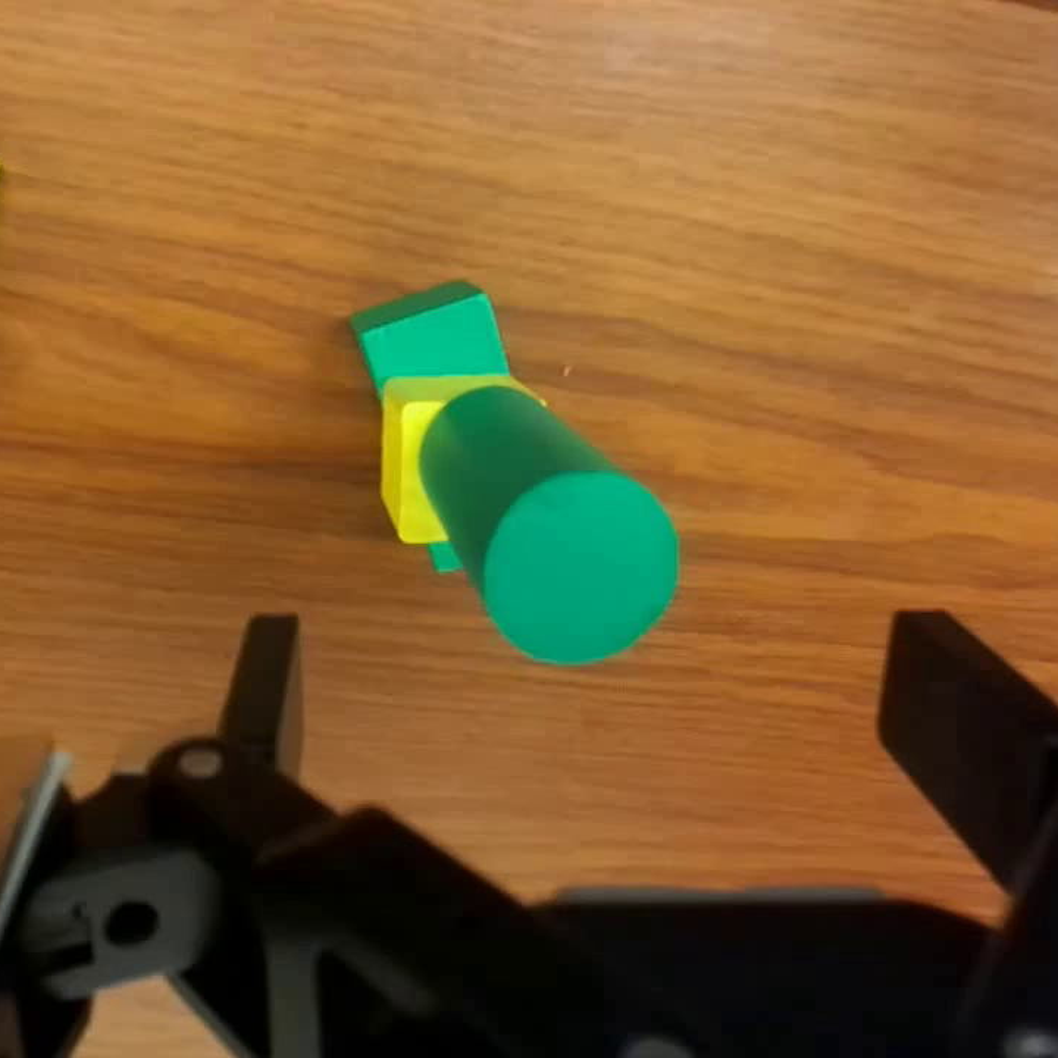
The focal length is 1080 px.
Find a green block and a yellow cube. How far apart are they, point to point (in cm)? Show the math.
Green block: pixel (425, 335), depth ~ 22.8 cm
Yellow cube: pixel (412, 394), depth ~ 21.1 cm
Difference in the image plane ~ 1.5 cm
Depth difference = 22.8 - 21.1 = 1.7 cm
Total distance = sqrt(difference in the image plane**2 + depth difference**2) = sqrt(1.5**2 + 1.7**2) = 2.3 cm
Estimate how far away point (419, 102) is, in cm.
24.1
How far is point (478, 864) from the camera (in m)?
0.307
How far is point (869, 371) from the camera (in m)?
0.274
